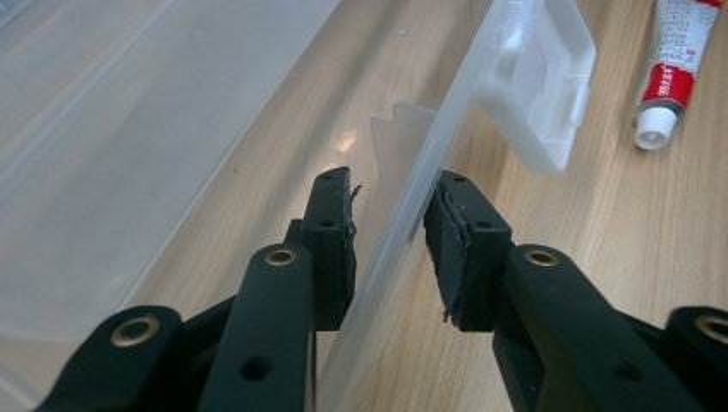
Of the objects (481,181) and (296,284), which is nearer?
(296,284)

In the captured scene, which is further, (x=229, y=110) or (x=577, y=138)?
(x=229, y=110)

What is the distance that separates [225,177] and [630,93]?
0.232 meters

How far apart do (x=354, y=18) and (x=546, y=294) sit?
0.818 feet

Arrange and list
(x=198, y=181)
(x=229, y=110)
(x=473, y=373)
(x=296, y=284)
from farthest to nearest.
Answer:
(x=229, y=110), (x=198, y=181), (x=473, y=373), (x=296, y=284)

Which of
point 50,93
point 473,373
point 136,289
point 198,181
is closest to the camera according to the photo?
point 473,373

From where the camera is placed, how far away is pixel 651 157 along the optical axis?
188 millimetres

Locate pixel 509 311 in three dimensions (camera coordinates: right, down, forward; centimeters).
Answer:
(2.9, 2.1, 7.5)

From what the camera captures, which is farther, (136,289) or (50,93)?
(50,93)

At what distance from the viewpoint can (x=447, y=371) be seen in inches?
6.04

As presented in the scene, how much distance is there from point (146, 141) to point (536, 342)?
239 mm

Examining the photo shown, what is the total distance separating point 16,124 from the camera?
0.801 ft

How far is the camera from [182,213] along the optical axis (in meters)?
0.201

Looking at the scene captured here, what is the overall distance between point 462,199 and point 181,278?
0.153m

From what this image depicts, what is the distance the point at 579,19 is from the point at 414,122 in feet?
0.299

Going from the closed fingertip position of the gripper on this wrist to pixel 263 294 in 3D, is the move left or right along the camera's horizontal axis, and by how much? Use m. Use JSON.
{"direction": "left", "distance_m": 0.027}

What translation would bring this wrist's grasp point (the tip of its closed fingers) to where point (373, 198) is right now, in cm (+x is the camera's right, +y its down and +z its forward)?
(-0.5, -0.6, 8.3)

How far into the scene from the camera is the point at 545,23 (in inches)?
5.30

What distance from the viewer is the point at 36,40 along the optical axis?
0.277 meters

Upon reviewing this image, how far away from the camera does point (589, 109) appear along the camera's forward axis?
0.673ft

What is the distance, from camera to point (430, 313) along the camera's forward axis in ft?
0.541

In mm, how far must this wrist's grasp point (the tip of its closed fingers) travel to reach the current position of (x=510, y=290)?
46

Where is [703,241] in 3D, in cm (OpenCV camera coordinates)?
(15.3, 1.6, 16.7)

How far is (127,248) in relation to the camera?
195 millimetres

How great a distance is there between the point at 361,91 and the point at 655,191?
0.164 meters

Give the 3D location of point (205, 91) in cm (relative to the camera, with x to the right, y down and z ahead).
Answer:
(-10.3, -7.4, 24.0)

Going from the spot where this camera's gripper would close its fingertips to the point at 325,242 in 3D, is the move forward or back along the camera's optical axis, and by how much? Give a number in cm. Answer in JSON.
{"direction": "back", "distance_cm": 3.1}
